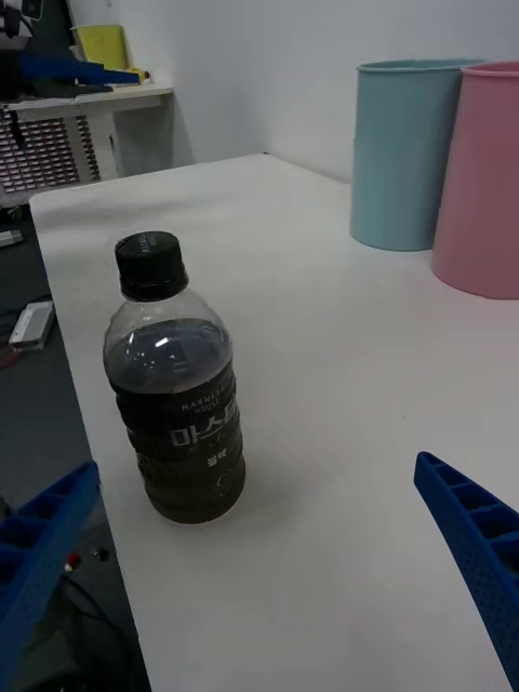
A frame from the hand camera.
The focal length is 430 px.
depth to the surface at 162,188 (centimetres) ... 92
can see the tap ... no
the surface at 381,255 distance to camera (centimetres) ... 60
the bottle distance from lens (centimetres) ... 21
